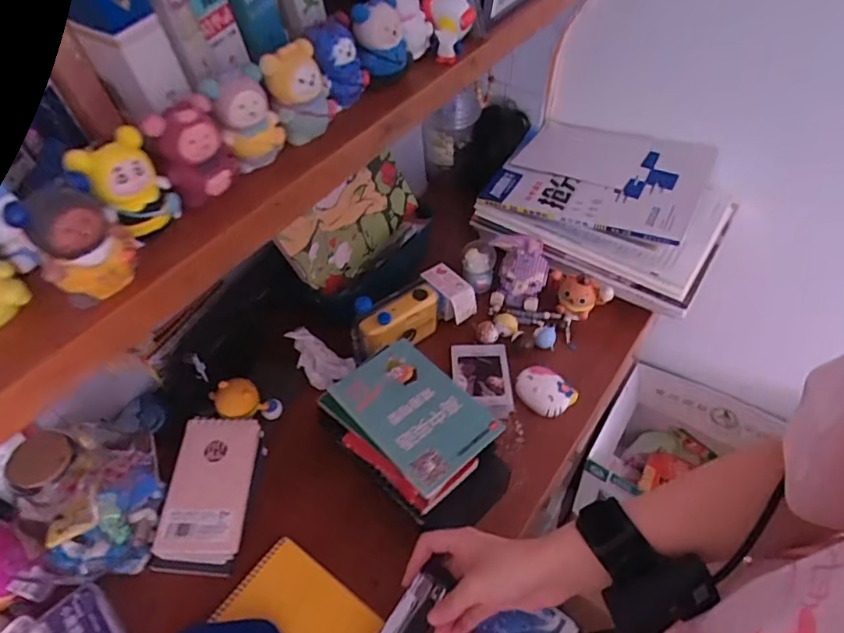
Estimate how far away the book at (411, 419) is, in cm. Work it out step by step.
Edge pixels: (357, 367), (466, 464)
Real size ≈ 13.8 cm
Size in pixels = √((466 - 357)² + (464 - 367)²) = 146 px
Focal length ≈ 560 px
Depth = focal length × real size / size in pixels = 560 × 13.8 / 146 = 52.9 cm
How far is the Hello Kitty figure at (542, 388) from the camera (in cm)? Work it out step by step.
Edge pixels: (521, 371), (564, 412)
Real size ≈ 6.7 cm
Size in pixels = √((564 - 521)² + (412 - 371)²) = 59 px
Depth = focal length × real size / size in pixels = 560 × 6.7 / 59 = 63.6 cm
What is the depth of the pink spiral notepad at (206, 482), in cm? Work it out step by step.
Edge pixels: (220, 418), (191, 562)
Real size ≈ 14.4 cm
Size in pixels = √((220 - 191)² + (562 - 418)²) = 147 px
Depth = focal length × real size / size in pixels = 560 × 14.4 / 147 = 54.9 cm
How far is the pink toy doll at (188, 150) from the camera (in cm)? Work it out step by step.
Edge pixels: (172, 104), (219, 195)
Real size ≈ 5.5 cm
Size in pixels = √((219 - 172)² + (195 - 104)²) = 102 px
Depth = focal length × real size / size in pixels = 560 × 5.5 / 102 = 30.2 cm
